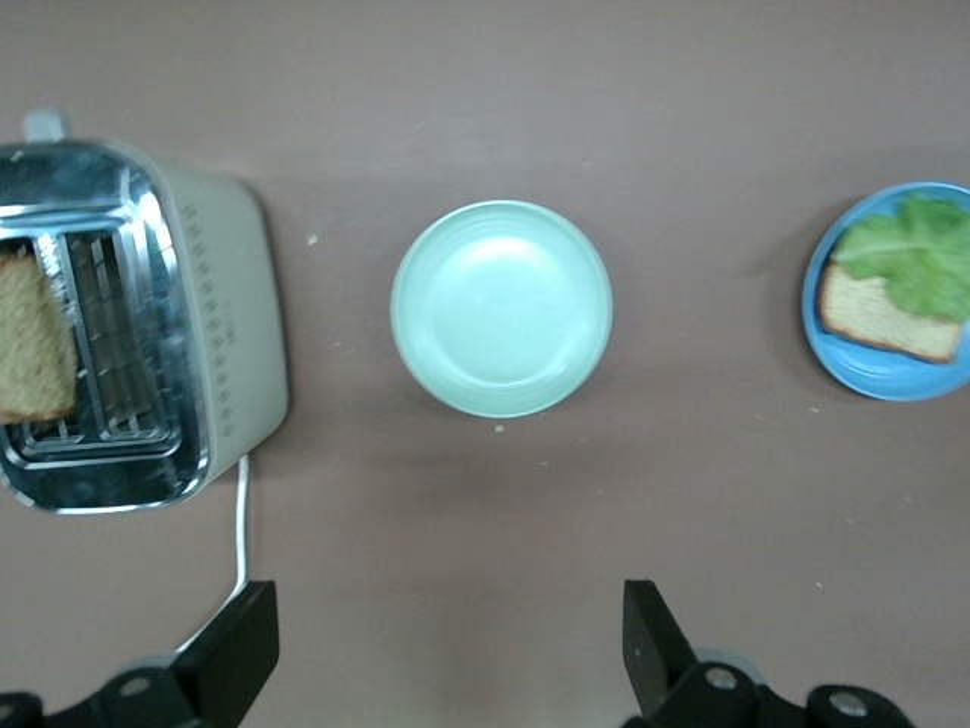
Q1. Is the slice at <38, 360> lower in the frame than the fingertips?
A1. No.

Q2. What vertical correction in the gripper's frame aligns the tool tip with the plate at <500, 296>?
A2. Move the gripper 9.7 cm up.

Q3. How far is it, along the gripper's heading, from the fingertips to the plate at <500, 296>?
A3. Close to 39.6 cm.

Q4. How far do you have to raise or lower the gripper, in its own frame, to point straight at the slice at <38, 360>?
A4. It's 4.9 cm up.

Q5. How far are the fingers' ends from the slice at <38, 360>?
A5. Roughly 36.8 cm.

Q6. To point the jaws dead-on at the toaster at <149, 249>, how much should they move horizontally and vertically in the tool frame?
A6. Shift 20.9 cm left and 12.1 cm up.

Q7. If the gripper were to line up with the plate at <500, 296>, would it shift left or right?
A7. Right for the plate at <500, 296>.

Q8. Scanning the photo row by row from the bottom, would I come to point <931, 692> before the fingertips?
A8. Yes.

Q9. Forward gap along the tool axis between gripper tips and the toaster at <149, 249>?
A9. I'd say 22.1 cm.

